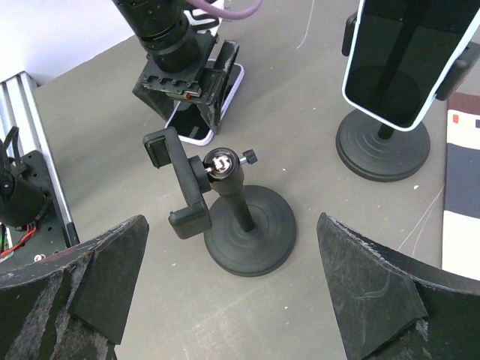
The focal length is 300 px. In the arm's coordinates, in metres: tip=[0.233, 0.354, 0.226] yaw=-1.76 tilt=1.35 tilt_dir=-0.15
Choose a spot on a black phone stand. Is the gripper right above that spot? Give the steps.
Black phone stand: pixel (249, 226)
Where the gripper would land: (261, 284)
Gap right in the picture ≈ -0.010 m
Gap up in the picture ≈ 0.058 m
Picture right, in the arm's axes = (cos(yaw), sin(yaw)) = (cos(-1.76), sin(-1.76)) = (-0.188, -0.982)
Picture up, in the arm's axes = (-sin(yaw), cos(yaw)) = (0.982, -0.188)
Move = gap right × picture right + gap up × picture up = -0.010 × (-0.188, -0.982) + 0.058 × (0.982, -0.188) = (0.059, -0.001) m
Goal = tip + move = (0.233, 0.354) + (0.059, -0.001) = (0.292, 0.353) m
Length of the move = √(0.059² + (-0.001)²) = 0.059 m
Lined up (within 0.02 m)? 0.059 ≥ 0.02, so no
